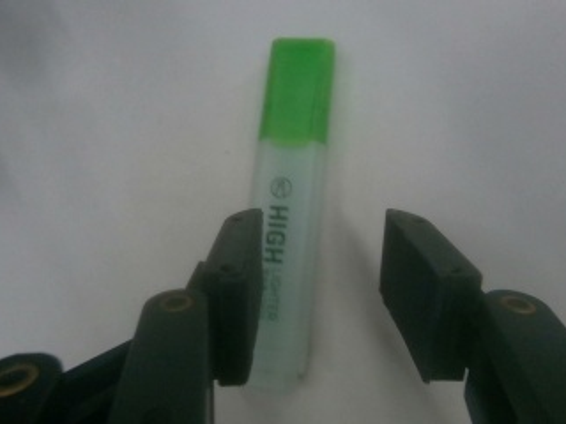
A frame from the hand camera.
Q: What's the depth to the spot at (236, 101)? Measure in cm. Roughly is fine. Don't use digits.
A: sixteen centimetres
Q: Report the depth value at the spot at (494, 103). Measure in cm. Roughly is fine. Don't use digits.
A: fourteen centimetres
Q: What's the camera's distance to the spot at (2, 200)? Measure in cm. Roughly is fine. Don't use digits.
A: seventeen centimetres
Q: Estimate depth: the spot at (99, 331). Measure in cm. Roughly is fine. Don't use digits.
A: fifteen centimetres
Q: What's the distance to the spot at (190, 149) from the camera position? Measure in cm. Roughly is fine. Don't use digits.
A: sixteen centimetres
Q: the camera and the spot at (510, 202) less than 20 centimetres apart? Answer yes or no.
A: yes
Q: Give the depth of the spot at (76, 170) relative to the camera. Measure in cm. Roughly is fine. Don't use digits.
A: sixteen centimetres
